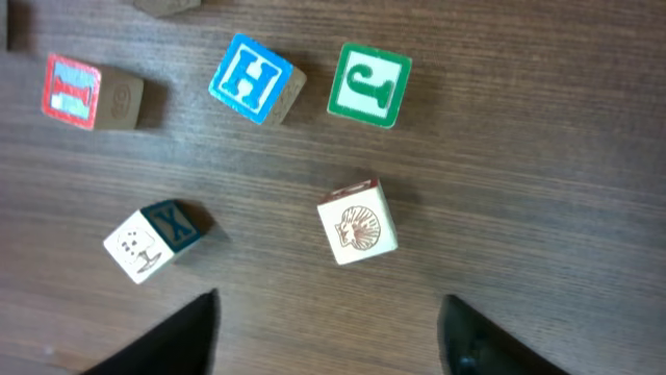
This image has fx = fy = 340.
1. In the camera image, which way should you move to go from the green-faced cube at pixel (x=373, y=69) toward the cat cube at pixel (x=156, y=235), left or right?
left
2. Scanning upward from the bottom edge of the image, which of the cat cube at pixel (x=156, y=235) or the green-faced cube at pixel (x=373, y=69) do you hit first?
the cat cube
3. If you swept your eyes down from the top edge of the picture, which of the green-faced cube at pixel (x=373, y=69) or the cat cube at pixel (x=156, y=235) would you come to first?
the green-faced cube
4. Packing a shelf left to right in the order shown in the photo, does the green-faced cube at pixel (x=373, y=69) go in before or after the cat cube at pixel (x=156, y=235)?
after
